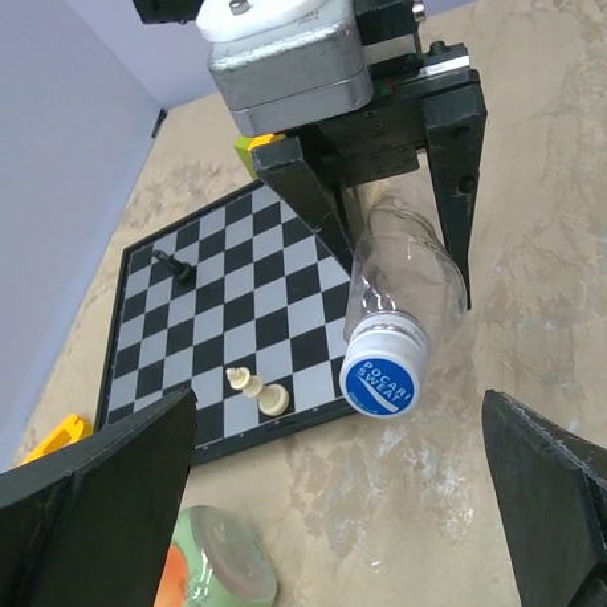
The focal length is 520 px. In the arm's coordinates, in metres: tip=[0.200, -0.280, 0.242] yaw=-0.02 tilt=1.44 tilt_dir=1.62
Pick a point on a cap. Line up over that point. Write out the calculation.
Cap: at (385, 375)
Going straight down, the gripper lands at: (518, 542)
Gap right in the image: about 0.004 m
Gap up in the image: about 0.021 m
Image right, in the arm's axes = (cos(yaw), sin(yaw)) = (cos(-0.02), sin(-0.02)) = (1.000, -0.020)
Image up, in the arm's axes = (-sin(yaw), cos(yaw)) = (0.020, 1.000)
Move = gap right * image right + gap up * image up = 0.004 * (1.000, -0.020) + 0.021 * (0.020, 1.000) = (0.004, 0.021) m
Goal = tip + move = (0.200, -0.280) + (0.004, 0.021) = (0.204, -0.259) m
Length of the move = sqrt(0.004^2 + 0.021^2) = 0.021 m
Lined up already (within 0.02 m)? 0.021 >= 0.02, so no
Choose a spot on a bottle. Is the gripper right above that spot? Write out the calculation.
Bottle: at (404, 272)
Going straight down, the gripper lands at: (518, 542)
Gap right in the image: about 0.010 m (measured in the arm's xy plane; from this camera angle, the point appears left of the landing spot)
Gap up in the image: about 0.073 m
Image right, in the arm's axes = (cos(yaw), sin(yaw)) = (cos(-0.02), sin(-0.02)) = (1.000, -0.020)
Image up, in the arm's axes = (-sin(yaw), cos(yaw)) = (0.020, 1.000)
Move = gap right * image right + gap up * image up = 0.010 * (1.000, -0.020) + 0.073 * (0.020, 1.000) = (0.011, 0.073) m
Goal = tip + move = (0.200, -0.280) + (0.011, 0.073) = (0.211, -0.207) m
Length of the move = sqrt(0.011^2 + 0.073^2) = 0.074 m
Lined up (within 0.02 m)? 0.074 >= 0.02, so no
